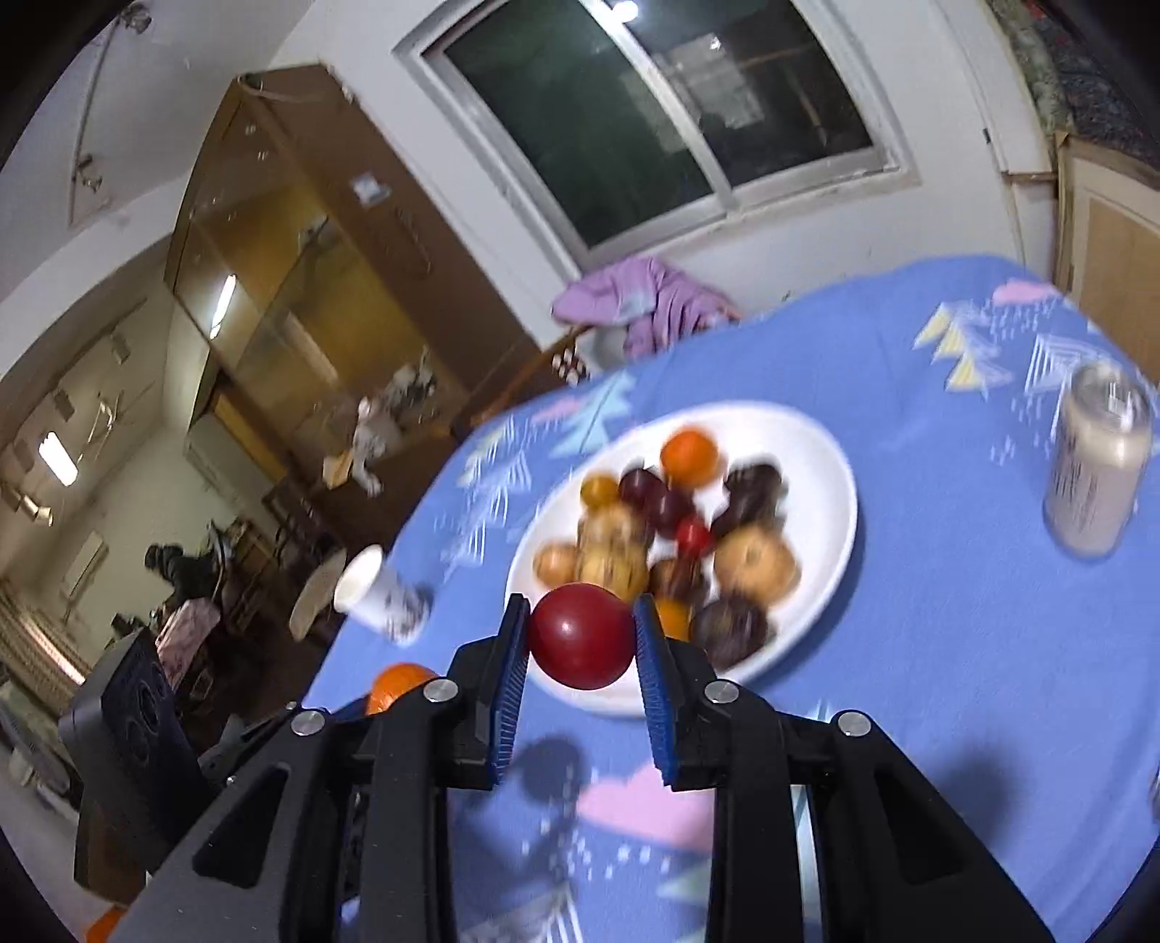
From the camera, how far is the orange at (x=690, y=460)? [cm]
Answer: 32.9 cm
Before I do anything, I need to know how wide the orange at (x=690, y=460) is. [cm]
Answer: 4.4 cm
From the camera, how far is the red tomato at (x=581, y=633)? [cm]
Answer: 11.6 cm
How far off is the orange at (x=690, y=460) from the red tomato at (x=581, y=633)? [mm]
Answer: 237 mm
